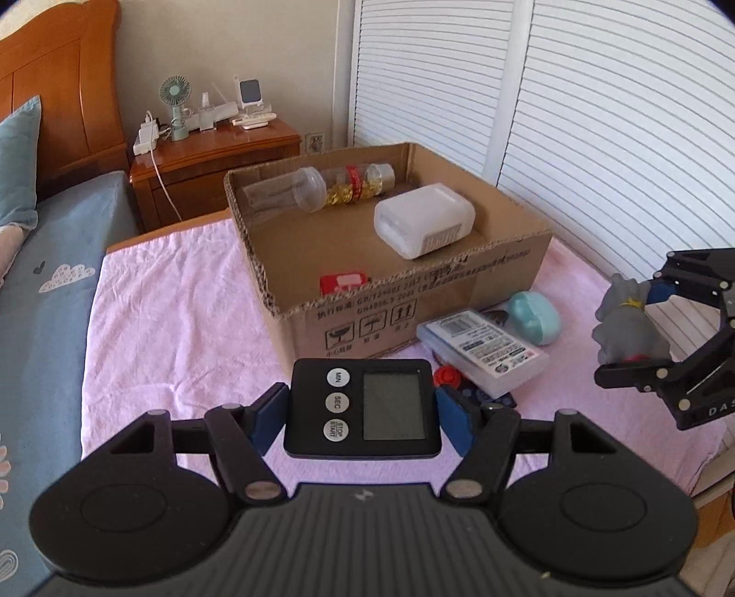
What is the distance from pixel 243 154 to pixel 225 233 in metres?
0.549

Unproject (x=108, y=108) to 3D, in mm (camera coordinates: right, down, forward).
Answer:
(-717, -563, 637)

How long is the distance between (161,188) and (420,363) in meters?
0.860

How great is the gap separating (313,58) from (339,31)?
147 mm

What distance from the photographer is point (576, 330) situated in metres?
0.293

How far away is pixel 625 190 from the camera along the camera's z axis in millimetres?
423

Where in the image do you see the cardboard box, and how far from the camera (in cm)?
(506, 256), 25.3 cm

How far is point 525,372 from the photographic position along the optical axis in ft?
0.647

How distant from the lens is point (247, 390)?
23.6 cm

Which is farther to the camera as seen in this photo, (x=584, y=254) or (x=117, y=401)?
(x=584, y=254)

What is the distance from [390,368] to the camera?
155mm

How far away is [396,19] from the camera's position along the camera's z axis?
0.764 metres

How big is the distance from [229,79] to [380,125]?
563mm

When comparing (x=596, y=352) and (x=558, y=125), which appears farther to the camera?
(x=558, y=125)

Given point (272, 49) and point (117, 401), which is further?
point (272, 49)

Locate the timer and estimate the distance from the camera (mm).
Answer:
(363, 407), 143 mm

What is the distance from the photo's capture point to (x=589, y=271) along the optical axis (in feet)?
1.182

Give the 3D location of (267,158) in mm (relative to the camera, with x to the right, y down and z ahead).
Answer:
(-260, -406, 846)

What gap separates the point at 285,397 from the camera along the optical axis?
0.457 ft
